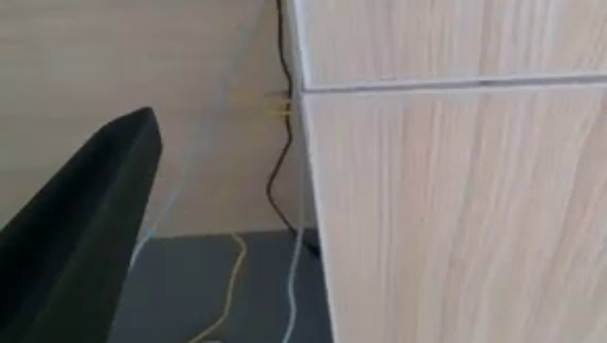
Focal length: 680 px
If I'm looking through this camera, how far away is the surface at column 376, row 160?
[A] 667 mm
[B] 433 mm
B
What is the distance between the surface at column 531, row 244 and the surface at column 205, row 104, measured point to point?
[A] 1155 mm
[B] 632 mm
B
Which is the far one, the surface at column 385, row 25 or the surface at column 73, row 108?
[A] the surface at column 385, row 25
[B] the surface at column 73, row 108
B
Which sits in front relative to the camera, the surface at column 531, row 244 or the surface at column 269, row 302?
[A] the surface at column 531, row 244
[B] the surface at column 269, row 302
A
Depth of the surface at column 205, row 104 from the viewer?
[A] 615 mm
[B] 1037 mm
B
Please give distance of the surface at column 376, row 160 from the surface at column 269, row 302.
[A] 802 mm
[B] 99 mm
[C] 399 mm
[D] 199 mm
A
